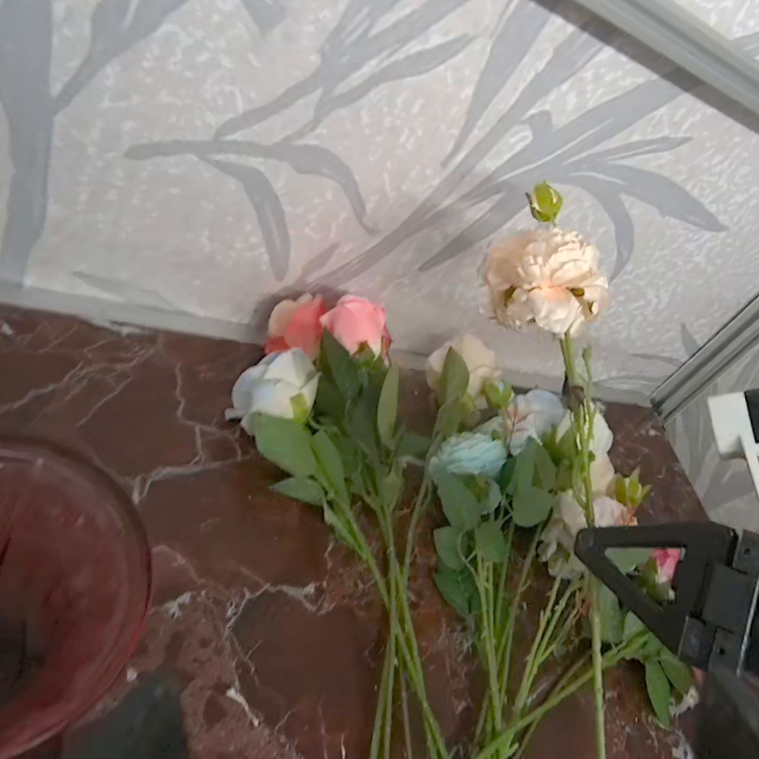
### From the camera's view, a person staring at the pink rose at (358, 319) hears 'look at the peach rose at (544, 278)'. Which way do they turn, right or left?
Right

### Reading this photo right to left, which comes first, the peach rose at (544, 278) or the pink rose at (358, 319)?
The peach rose

